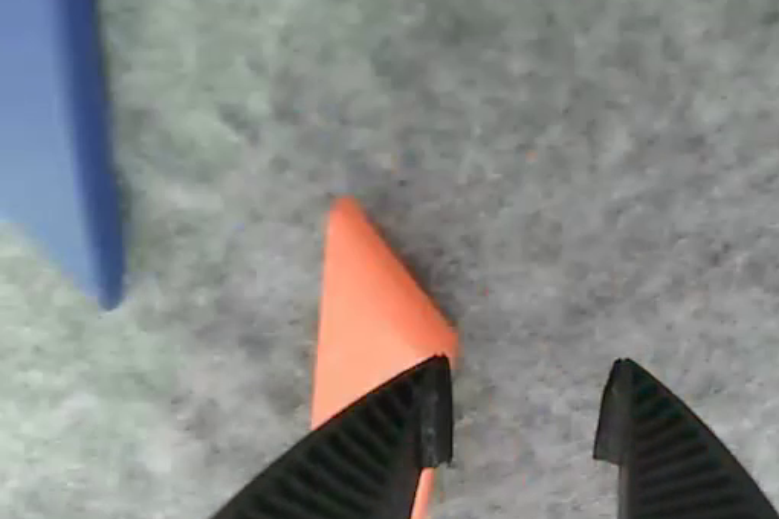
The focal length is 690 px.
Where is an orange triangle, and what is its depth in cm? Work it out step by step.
Position in the image: (368, 318)
Edges: (321, 311), (447, 321)
Span in pixels = √((447 - 321)² + (321 - 311)²) = 126 px
Physical span ≈ 2.4 cm
Distance = focal length × physical span / span in pixels = 690 × 2.4 / 126 = 13.1 cm
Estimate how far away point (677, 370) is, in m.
0.137
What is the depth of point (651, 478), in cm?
9.5
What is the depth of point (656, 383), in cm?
11.5
